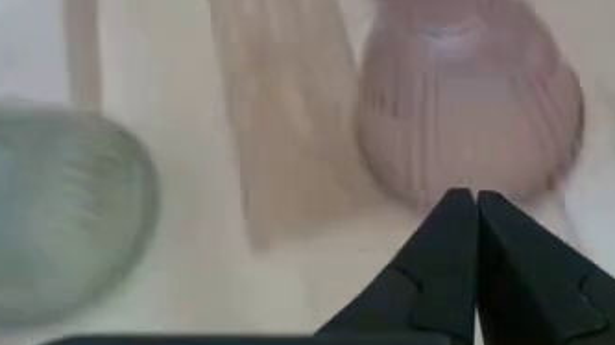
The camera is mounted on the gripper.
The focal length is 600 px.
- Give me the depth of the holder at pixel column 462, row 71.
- approximately 15.4 centimeters
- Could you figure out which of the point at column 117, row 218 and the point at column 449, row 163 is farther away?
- the point at column 117, row 218
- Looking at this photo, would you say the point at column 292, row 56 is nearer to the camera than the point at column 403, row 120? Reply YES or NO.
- NO
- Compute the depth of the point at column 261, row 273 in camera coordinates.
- approximately 18.1 centimeters
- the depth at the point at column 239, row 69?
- approximately 21.2 centimeters
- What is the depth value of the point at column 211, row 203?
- approximately 19.5 centimeters
